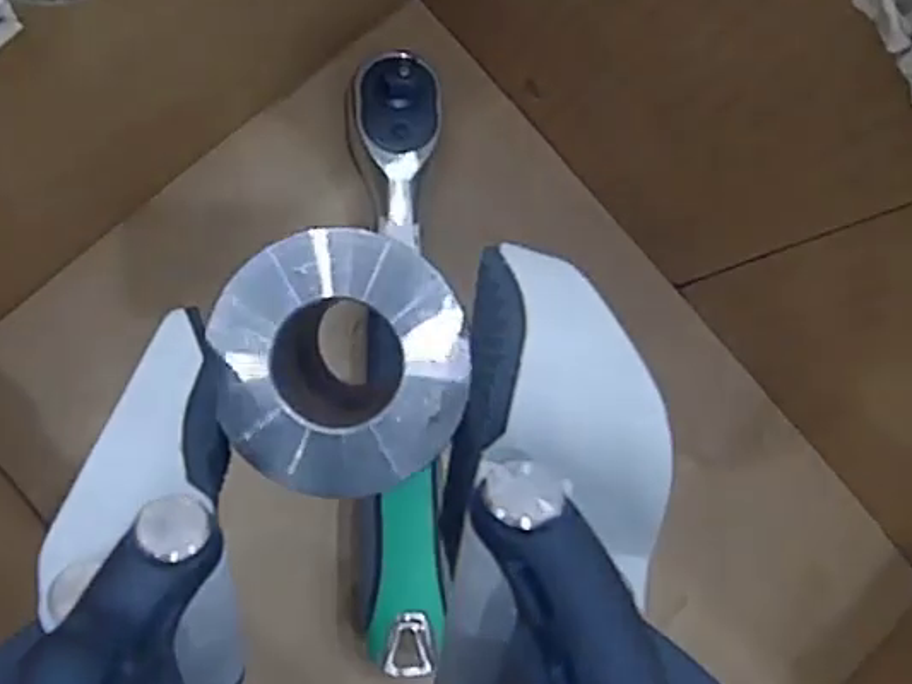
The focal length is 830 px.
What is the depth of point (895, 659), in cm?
28.9
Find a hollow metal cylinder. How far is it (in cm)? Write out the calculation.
Location: (324, 433)
Opposite edges: (219, 381), (467, 342)
Size in the image = √((467 − 219)² + (381 − 342)²) = 251 px
True size ≈ 3.4 cm
Distance from the camera = focal length × true size ÷ size in the image = 830 × 3.4 ÷ 251 = 11.2 cm
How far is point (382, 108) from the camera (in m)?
0.279
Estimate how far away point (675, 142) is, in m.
0.258
